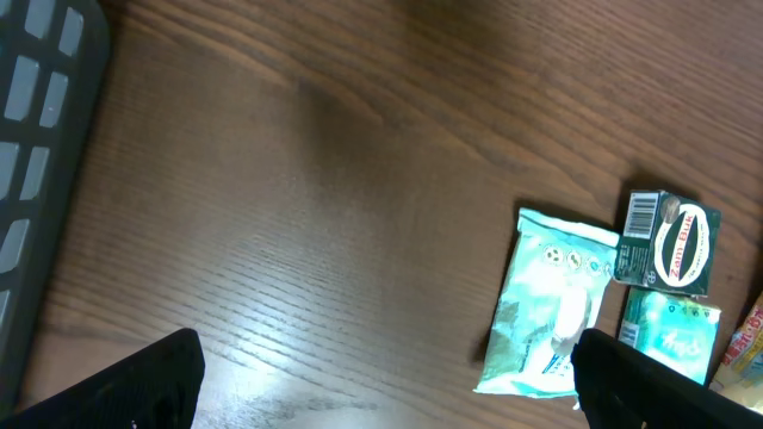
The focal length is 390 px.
Shifting the gripper to the camera's right: is that moving closer to the pale green packet at <563, 261>?
yes
If this picture were projected onto a translucent screen, which side would the barcode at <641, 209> be on for someone watching from behind it: left or right?
left
